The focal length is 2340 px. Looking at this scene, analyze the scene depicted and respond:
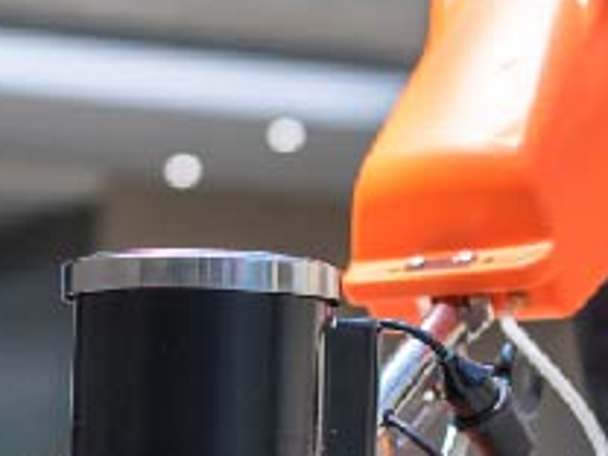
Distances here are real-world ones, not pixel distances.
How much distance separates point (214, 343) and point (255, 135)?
30.8 feet

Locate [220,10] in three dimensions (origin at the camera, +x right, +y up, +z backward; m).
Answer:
(-0.34, 0.88, -9.57)

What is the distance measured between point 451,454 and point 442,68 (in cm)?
28

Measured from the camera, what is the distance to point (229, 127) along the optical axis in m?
10.5

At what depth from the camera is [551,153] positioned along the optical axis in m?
1.60

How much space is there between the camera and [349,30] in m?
9.82

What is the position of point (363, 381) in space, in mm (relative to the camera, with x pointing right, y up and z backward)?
(37, -94, -1435)

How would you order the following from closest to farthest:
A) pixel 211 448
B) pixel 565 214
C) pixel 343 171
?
pixel 211 448 → pixel 565 214 → pixel 343 171

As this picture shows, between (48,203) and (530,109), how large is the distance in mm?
10497

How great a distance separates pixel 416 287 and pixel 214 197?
1082cm

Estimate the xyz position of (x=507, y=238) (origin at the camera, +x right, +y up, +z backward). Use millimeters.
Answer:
(139, -7, -1599)

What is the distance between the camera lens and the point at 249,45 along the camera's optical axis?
32.1 feet

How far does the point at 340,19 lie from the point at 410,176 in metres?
8.20

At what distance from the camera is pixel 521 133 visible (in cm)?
159

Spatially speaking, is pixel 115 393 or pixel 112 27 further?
pixel 112 27

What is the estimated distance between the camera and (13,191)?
11.8 m

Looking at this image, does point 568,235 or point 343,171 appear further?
point 343,171

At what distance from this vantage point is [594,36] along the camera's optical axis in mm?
1661

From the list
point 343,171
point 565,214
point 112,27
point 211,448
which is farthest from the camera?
point 343,171

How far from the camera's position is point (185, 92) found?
9893 mm

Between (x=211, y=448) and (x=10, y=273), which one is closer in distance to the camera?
(x=211, y=448)

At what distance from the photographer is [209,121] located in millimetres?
10364

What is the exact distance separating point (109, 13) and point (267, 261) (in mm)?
8122
